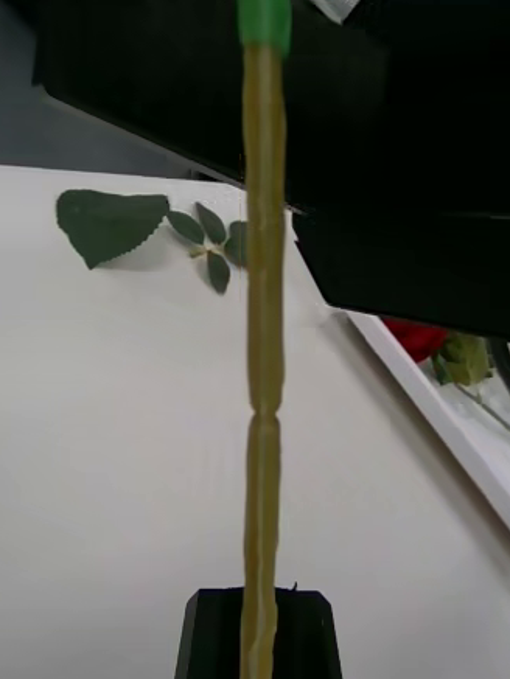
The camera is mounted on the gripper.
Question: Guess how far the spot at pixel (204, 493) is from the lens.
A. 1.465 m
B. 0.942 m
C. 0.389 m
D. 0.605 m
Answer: C. 0.389 m

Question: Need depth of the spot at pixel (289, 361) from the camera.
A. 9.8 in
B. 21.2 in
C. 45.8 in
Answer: B. 21.2 in

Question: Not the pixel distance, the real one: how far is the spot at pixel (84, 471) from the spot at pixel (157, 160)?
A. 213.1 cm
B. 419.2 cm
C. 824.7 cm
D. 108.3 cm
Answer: A. 213.1 cm

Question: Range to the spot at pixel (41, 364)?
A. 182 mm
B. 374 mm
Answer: B. 374 mm

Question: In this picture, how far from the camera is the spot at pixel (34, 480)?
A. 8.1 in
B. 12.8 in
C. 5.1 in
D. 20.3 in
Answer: B. 12.8 in

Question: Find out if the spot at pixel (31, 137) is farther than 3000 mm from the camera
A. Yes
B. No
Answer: B. No

